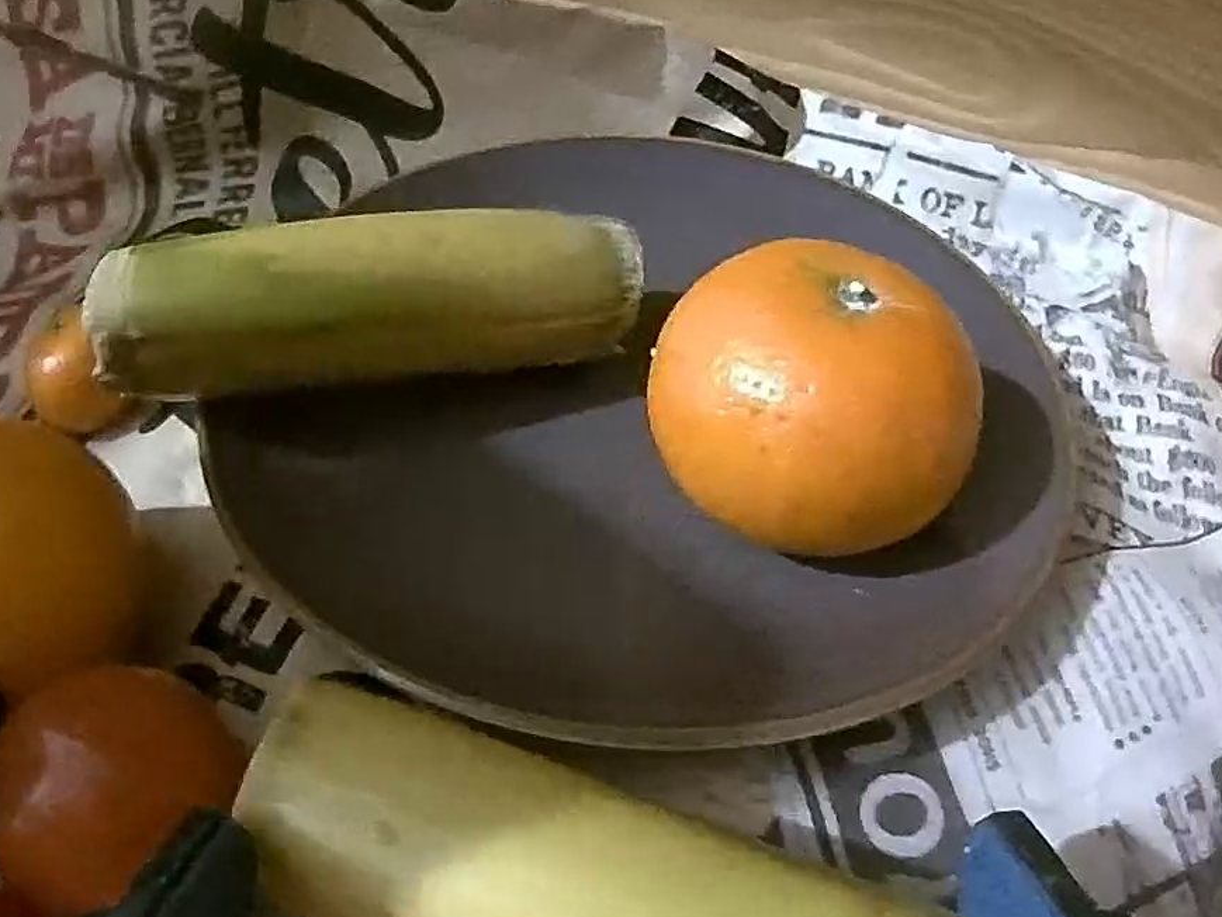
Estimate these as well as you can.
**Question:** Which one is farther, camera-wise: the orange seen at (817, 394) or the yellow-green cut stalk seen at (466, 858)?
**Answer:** The orange lies farther out.

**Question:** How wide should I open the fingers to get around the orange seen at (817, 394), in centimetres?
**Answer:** My estimate is 6.2 centimetres.

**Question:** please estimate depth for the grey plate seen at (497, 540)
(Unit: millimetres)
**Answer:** Maybe 165 millimetres.

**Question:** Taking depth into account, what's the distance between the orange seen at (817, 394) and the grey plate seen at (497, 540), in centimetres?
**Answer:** The distance is about 6.6 centimetres.

